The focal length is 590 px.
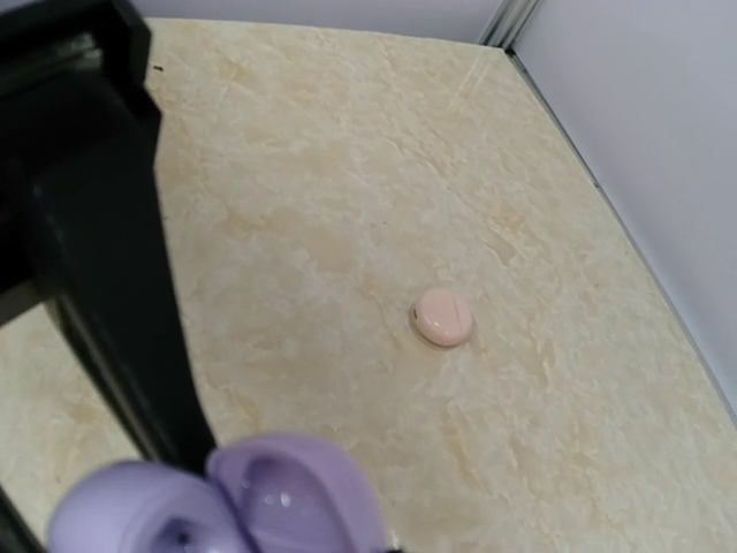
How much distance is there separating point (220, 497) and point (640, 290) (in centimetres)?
60.5

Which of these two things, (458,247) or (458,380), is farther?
(458,247)

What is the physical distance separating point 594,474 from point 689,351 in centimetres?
21.7

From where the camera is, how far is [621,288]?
0.59 meters

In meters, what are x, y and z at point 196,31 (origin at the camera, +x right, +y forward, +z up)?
(-0.177, 0.587, 0.261)

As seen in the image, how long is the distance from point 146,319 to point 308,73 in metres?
0.57

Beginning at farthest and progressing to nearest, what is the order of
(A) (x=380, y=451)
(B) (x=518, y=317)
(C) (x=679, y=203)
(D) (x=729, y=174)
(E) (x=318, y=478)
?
(C) (x=679, y=203), (D) (x=729, y=174), (B) (x=518, y=317), (A) (x=380, y=451), (E) (x=318, y=478)

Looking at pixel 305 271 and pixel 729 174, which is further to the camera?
pixel 729 174

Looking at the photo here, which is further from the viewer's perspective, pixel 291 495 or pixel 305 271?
pixel 305 271

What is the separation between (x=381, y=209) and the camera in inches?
20.79

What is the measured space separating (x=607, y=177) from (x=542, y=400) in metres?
0.37

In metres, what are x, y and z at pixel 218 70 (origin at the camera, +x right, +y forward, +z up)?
(-0.145, 0.562, 0.206)

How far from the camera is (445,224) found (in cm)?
54.6

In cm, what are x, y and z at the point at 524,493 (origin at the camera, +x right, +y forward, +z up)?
(12.1, 41.6, -16.2)

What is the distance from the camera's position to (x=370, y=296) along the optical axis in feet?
1.54

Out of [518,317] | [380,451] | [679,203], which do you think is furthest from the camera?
[679,203]

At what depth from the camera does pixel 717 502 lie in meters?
0.47

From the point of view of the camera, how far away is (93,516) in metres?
0.07

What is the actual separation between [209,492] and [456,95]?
664mm

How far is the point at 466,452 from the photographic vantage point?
1.378 feet

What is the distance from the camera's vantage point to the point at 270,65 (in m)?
0.59

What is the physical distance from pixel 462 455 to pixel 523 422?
0.218ft

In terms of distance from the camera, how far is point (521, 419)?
0.45m
